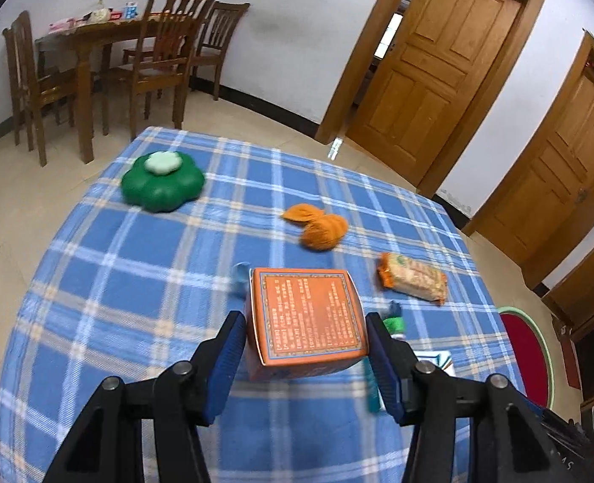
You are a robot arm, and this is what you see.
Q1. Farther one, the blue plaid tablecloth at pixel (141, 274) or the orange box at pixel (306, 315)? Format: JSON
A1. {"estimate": "blue plaid tablecloth"}

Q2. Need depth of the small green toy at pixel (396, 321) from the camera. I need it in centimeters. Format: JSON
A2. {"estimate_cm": 20.9}

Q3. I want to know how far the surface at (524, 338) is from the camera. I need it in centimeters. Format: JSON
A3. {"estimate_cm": 35.0}

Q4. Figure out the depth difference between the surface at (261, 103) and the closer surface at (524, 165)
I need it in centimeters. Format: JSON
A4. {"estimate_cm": 67.7}

